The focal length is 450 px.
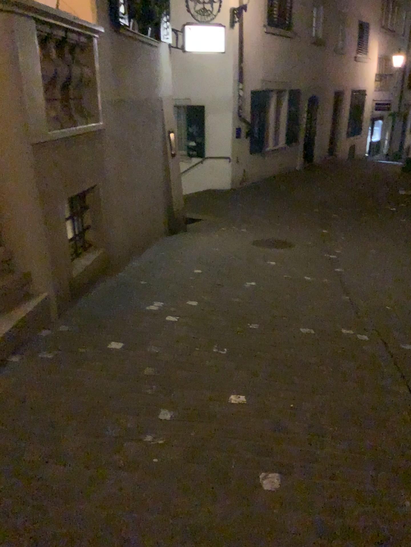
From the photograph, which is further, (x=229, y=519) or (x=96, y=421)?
(x=96, y=421)

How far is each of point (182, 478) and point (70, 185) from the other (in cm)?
278

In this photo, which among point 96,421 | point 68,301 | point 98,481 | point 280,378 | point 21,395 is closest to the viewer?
point 98,481

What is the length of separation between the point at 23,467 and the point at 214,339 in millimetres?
1718

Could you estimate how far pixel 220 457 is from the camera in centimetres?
211

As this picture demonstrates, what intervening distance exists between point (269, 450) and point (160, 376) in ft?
3.01

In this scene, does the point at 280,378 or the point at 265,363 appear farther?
the point at 265,363

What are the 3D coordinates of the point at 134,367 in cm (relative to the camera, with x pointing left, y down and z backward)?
(45, 65, -294)

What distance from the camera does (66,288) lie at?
3938 millimetres

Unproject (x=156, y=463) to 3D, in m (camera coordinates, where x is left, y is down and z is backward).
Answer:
(0.22, 0.89, -2.05)

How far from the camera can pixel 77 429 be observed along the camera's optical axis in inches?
89.3

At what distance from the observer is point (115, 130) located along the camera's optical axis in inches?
195

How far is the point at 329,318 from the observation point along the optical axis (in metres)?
3.99

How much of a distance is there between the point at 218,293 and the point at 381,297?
1652mm

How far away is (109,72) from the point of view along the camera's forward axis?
470 centimetres

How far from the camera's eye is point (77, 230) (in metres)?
4.50

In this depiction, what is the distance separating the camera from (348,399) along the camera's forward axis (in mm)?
2680

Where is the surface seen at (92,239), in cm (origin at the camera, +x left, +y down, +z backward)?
(118, -29, -473)

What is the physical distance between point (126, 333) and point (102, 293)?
101cm

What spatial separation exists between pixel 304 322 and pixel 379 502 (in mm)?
2044

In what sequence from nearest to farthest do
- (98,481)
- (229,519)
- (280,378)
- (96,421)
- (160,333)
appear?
(229,519) → (98,481) → (96,421) → (280,378) → (160,333)

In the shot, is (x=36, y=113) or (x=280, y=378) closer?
(x=280, y=378)

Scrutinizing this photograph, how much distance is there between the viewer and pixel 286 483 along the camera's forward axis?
1.97m
